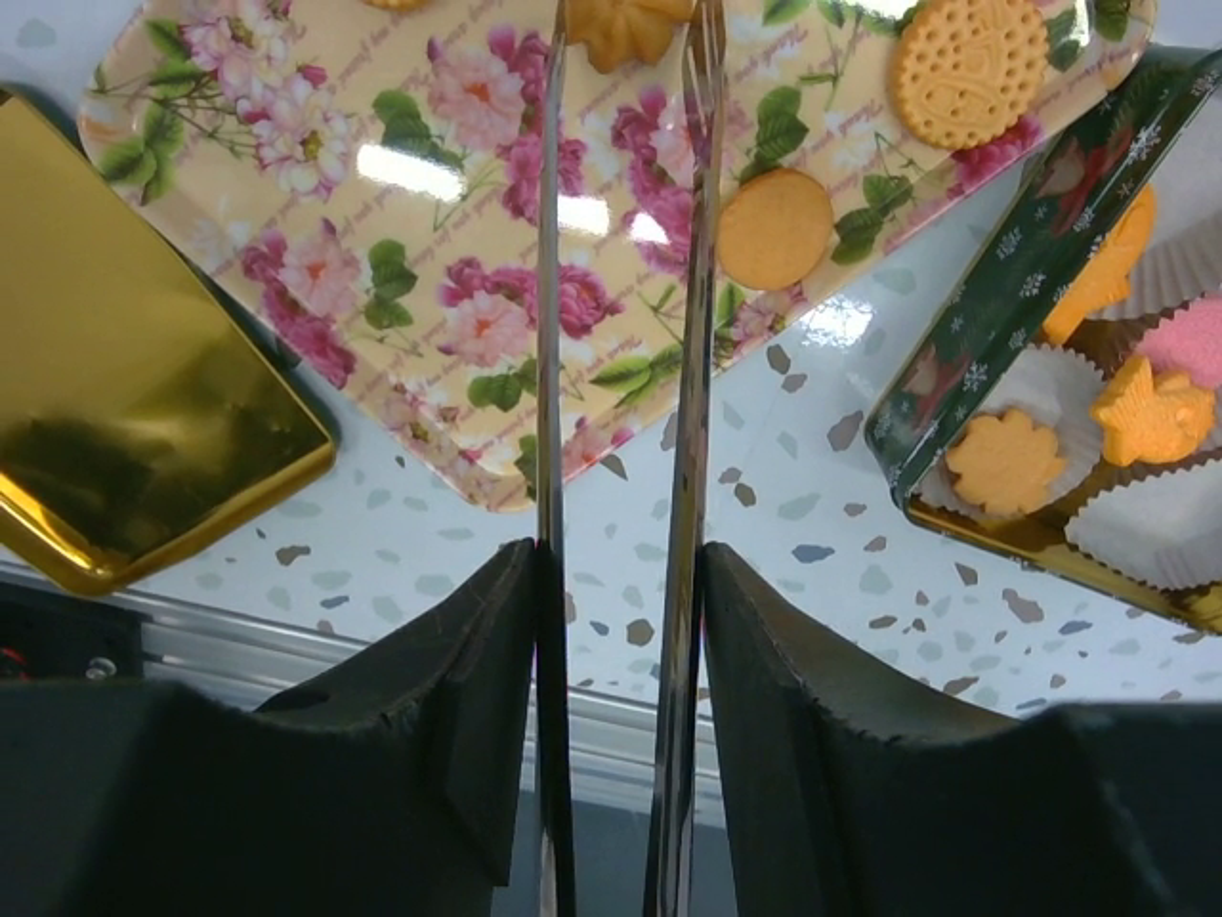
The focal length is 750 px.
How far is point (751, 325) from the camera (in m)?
0.286
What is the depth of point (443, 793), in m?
0.071
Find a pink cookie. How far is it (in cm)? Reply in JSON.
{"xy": [1186, 342], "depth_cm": 28.1}
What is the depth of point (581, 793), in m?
0.455
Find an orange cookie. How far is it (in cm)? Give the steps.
Pixel: (1007, 463)
Opposite edges: (979, 505), (1030, 420)
Span in pixels = sqrt((1030 - 979)^2 + (505 - 420)^2) = 99 px
Real span: about 4.0 cm
Depth = focal length * real span / span in pixels = 750 * 4.0 / 99 = 30.3 cm
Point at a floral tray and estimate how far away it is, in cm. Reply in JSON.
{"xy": [333, 153], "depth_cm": 26.1}
